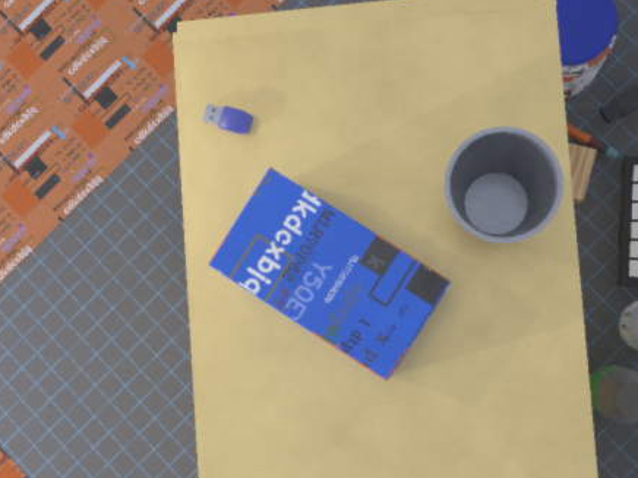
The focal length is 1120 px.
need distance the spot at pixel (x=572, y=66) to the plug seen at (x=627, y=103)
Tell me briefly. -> Somewhere around 13.7 cm.
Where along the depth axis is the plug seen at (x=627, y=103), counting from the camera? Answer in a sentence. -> The camera is 112.8 cm from the plug seen at (x=627, y=103).
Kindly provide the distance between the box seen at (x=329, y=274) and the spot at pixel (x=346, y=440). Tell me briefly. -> Estimated: 12.7 cm.
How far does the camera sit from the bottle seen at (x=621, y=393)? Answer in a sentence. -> The camera is 99.3 cm from the bottle seen at (x=621, y=393).
